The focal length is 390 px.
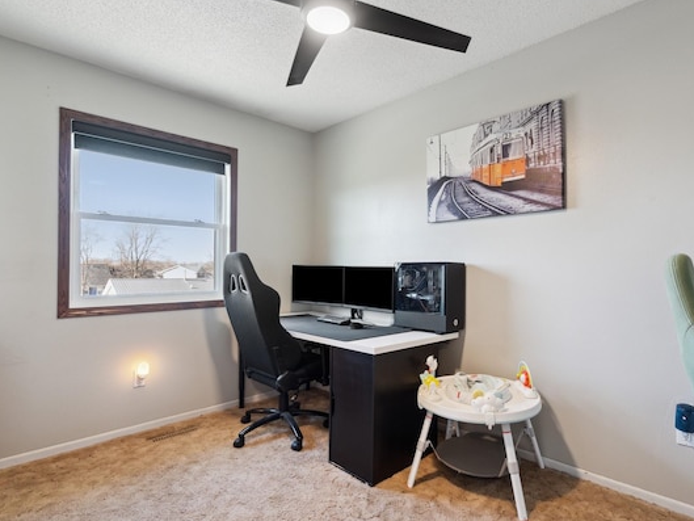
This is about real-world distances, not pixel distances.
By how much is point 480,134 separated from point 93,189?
256 centimetres

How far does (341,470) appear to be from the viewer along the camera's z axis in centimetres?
214

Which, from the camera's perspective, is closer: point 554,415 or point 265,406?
point 554,415

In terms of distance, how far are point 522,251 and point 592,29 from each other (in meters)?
1.21

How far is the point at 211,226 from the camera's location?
3.21m

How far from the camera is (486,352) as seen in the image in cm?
237

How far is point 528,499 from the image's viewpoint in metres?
1.79

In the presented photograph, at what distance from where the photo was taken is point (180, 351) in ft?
9.66

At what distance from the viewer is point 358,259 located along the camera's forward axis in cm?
329

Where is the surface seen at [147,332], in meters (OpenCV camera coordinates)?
(-1.38, 0.51, 2.80)

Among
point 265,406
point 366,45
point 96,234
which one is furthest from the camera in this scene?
point 265,406

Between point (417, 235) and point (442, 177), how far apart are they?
1.47 ft

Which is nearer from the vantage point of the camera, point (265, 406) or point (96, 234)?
point (96, 234)

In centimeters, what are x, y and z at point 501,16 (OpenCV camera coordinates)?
(81, -126, 196)

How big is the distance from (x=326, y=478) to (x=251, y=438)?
724mm

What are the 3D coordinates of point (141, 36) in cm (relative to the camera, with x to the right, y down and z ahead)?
(-114, -125, 226)

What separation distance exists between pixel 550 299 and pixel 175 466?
231cm

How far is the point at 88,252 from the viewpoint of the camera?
8.76 feet

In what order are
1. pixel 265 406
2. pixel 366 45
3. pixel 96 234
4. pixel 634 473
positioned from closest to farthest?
1. pixel 634 473
2. pixel 366 45
3. pixel 96 234
4. pixel 265 406

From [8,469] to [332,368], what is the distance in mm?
1868

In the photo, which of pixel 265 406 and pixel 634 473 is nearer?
pixel 634 473

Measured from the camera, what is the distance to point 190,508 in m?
1.85

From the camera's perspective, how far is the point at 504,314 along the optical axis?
7.49ft
